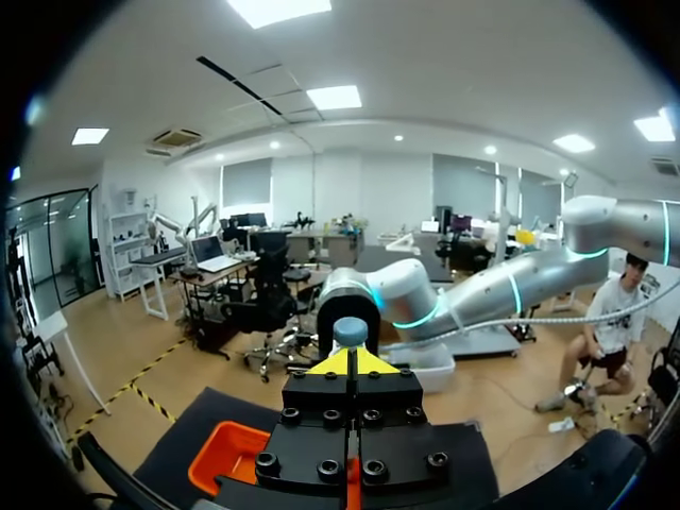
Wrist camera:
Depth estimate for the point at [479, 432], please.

Its depth is about 33.0 cm.

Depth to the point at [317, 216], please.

It's 488.6 cm away.

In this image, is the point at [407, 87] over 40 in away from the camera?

yes

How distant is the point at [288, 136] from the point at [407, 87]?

Around 228.5 cm.

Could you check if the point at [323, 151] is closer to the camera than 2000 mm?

no

